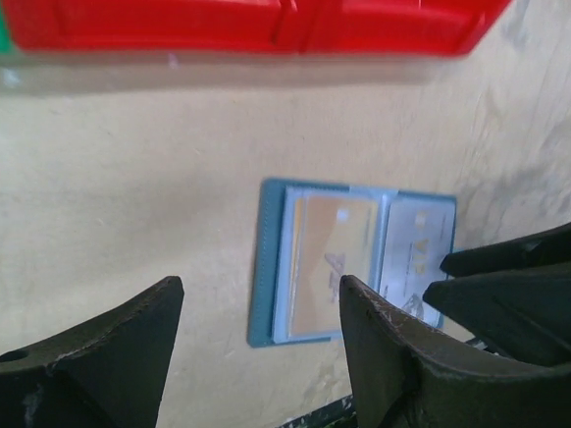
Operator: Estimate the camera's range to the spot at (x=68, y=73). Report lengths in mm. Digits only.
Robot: 173
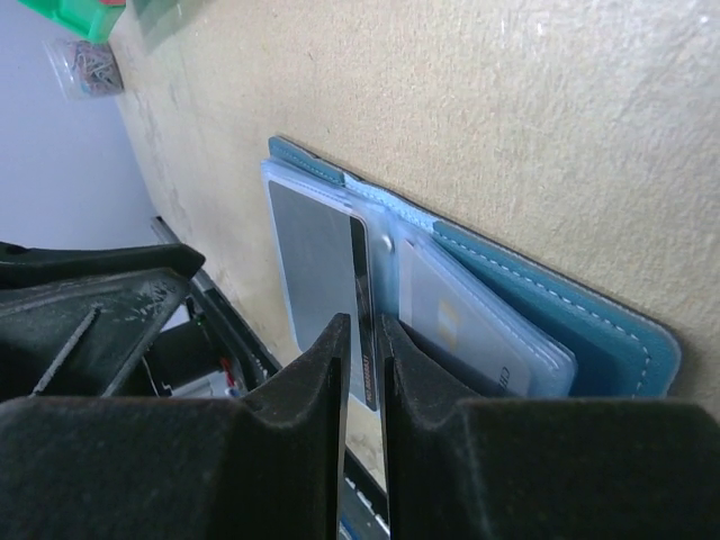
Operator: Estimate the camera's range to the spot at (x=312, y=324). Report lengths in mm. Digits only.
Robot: 189
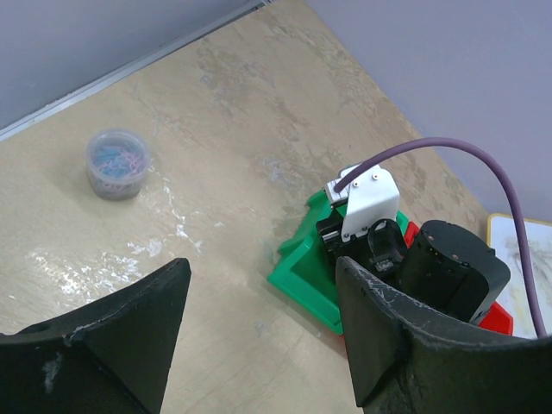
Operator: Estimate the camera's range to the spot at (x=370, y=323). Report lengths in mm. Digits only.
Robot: 96
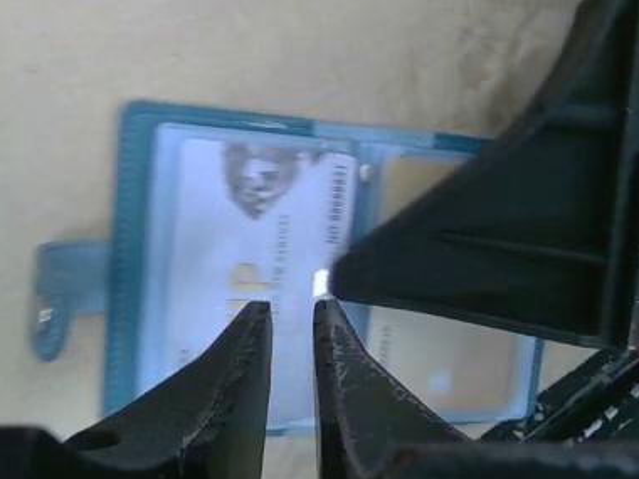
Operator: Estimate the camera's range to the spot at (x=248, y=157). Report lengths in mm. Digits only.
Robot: 197
